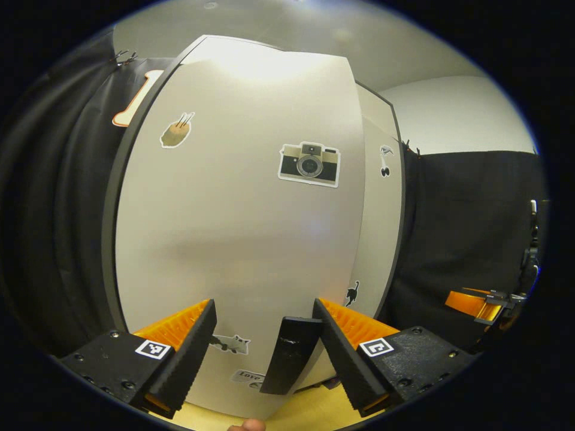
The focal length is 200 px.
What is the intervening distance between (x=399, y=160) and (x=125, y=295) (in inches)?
21.69

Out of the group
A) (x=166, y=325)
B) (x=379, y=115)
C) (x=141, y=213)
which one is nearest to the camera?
(x=166, y=325)

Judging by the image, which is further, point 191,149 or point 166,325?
point 191,149

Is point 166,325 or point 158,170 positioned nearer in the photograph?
point 166,325

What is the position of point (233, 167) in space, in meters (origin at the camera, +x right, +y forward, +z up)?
(-0.046, 0.159, 0.048)

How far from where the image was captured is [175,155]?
15.1cm

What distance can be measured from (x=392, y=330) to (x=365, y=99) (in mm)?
496

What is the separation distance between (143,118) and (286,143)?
6.64 inches

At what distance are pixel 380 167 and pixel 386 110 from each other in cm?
22.3

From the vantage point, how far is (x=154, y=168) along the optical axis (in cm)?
14.7

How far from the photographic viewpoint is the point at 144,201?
14.4 centimetres

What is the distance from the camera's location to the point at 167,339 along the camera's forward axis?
0.070 metres

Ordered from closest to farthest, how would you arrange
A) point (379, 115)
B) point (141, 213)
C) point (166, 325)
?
1. point (166, 325)
2. point (141, 213)
3. point (379, 115)

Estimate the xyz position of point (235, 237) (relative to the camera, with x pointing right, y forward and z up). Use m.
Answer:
(-0.044, 0.155, -0.021)

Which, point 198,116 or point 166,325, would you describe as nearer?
point 166,325

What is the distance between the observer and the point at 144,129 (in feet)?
0.474

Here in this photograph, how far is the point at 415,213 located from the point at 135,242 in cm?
121.7

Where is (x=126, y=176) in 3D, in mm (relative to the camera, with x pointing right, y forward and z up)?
(-162, 140, 46)

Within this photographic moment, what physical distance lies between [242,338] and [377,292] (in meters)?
0.303

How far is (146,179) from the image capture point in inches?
5.72

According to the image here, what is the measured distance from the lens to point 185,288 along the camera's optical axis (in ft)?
0.478

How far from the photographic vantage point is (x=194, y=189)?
153 millimetres

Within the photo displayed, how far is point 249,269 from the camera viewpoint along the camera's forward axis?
0.154m
